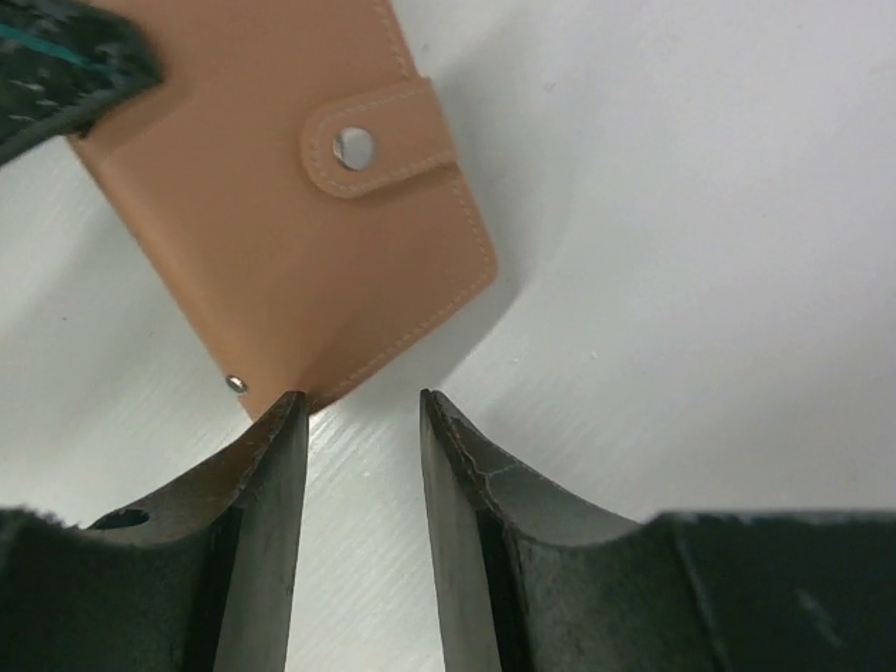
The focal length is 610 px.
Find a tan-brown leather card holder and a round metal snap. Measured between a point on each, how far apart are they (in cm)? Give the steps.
Tan-brown leather card holder: at (318, 257), depth ≈ 14.7 cm
Round metal snap: at (355, 139), depth ≈ 14.1 cm
Offset in the image plane ≈ 2.8 cm
Depth offset = 14.7 - 14.1 = 0.6 cm
Straight-line distance = sqrt(offset in the image plane^2 + depth offset^2) = sqrt(2.8^2 + 0.6^2) = 2.9 cm
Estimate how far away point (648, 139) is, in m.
0.18
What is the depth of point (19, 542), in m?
0.03
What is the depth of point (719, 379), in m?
0.17
